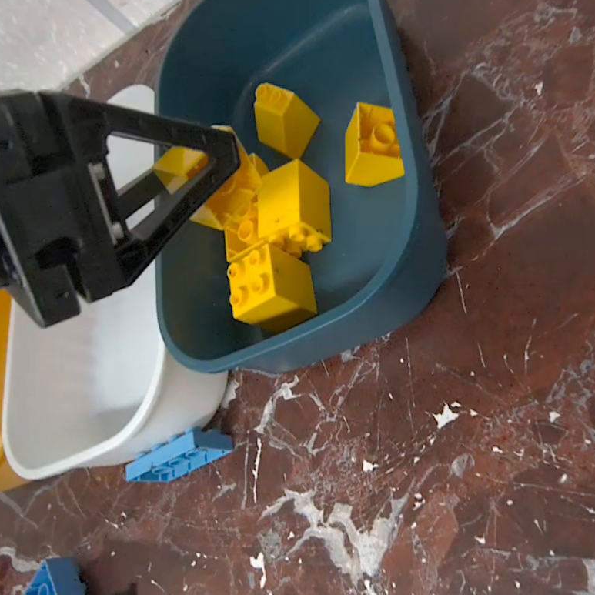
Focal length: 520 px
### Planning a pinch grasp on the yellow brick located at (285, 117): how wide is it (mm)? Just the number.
41

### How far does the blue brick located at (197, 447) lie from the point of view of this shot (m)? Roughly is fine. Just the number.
0.31

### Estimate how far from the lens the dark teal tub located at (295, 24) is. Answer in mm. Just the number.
360

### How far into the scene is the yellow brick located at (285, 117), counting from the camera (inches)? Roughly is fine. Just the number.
13

